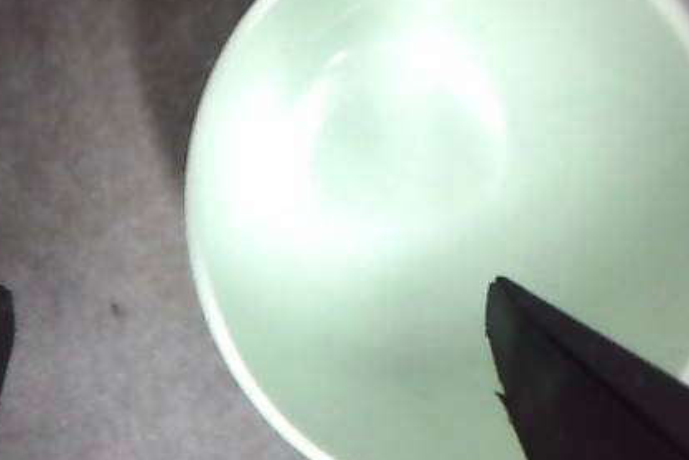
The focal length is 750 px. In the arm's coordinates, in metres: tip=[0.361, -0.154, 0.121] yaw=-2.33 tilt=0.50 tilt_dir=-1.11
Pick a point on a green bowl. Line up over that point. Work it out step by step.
Green bowl: pixel (464, 205)
Going straight down, the gripper lands at: (224, 278)
Gap right in the picture ≈ 0.077 m
Gap up in the picture ≈ 0.015 m
Picture right, in the arm's axes = (cos(yaw), sin(yaw)) = (cos(-2.33), sin(-2.33)) = (-0.688, -0.725)
Picture up, in the arm's axes = (-sin(yaw), cos(yaw)) = (0.725, -0.688)
Move = gap right × picture right + gap up × picture up = 0.077 × (-0.688, -0.725) + 0.015 × (0.725, -0.688) = (-0.042, -0.066) m
Goal = tip + move = (0.361, -0.154) + (-0.042, -0.066) = (0.319, -0.220) m
Distance to move = √((-0.042)² + (-0.066)²) = 0.078 m
Lined up before moving (within 0.02 m)? 0.078 ≥ 0.02, so no
